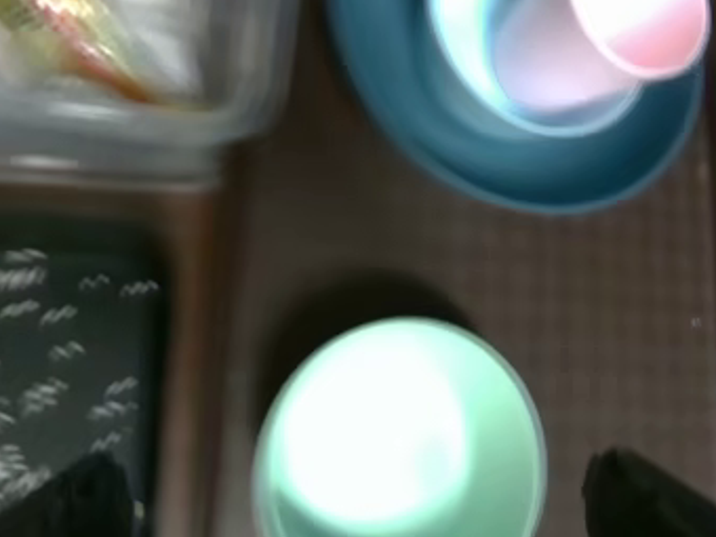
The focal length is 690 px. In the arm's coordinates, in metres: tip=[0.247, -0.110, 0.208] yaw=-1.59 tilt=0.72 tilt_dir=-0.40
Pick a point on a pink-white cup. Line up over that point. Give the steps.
Pink-white cup: at (607, 1)
Where the gripper would land: (193, 414)
Error right in the image ≈ 0.169 m
Error up in the image ≈ 0.188 m
Image right, in the arm's axes = (cos(yaw), sin(yaw)) = (cos(-1.59), sin(-1.59)) = (-0.019, -1.000)
Image up, in the arm's axes = (-sin(yaw), cos(yaw)) = (1.000, -0.019)
Move = error right * image right + error up * image up = 0.169 * (-0.019, -1.000) + 0.188 * (1.000, -0.019) = (0.185, -0.173) m
New position = tip + move = (0.247, -0.110) + (0.185, -0.173) = (0.432, -0.283) m
Length of the move = sqrt(0.185^2 + (-0.173)^2) = 0.253 m
Lined up before the move (within 0.02 m)? 0.253 >= 0.02, so no
